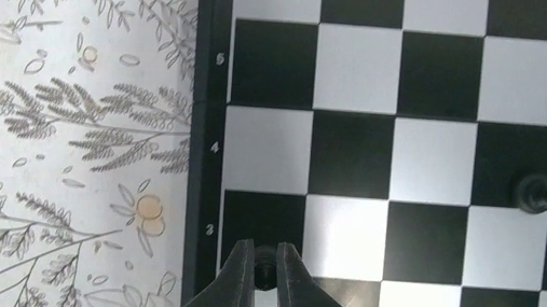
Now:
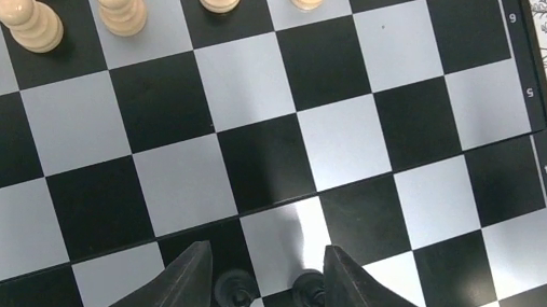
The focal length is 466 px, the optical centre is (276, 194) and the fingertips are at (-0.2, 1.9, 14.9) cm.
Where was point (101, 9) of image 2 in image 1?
out of view
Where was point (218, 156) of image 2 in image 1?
out of view
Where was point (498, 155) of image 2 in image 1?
out of view
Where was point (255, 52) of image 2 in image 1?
out of view
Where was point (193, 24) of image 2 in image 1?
out of view
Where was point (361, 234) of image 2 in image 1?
out of view
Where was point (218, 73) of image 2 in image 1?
out of view
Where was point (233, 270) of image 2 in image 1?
[540, 175]
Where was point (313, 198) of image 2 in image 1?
out of view
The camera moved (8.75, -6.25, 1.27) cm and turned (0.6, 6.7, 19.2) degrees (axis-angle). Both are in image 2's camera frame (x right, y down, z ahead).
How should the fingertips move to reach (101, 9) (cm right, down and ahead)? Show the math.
Same point in image 1: out of view, so can't triangulate
Estimated depth ~ 15.3 cm
Right of the camera = (x - centre x) * depth / focal length = (101 - 276) * 15.3 / 466 = -5.7 cm
Down from the camera = (y - centre y) * depth / focal length = (9 - 194) * 15.3 / 466 = -6.1 cm
Offset = (right, down, depth) - fingertips = (-5.7, -6.1, 15.3) - (-0.2, 1.9, 14.9) = (-5.5, -8.0, 0.4) cm
Between the fingers? no
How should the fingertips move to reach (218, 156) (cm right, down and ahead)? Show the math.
Same point in image 1: out of view, so can't triangulate
Estimated depth ~ 17.4 cm
Right of the camera = (x - centre x) * depth / focal length = (218 - 276) * 17.4 / 466 = -2.2 cm
Down from the camera = (y - centre y) * depth / focal length = (156 - 194) * 17.4 / 466 = -1.4 cm
Offset = (right, down, depth) - fingertips = (-2.2, -1.4, 17.4) - (-0.2, 1.9, 14.9) = (-2.0, -3.3, 2.5) cm
Between the fingers? no
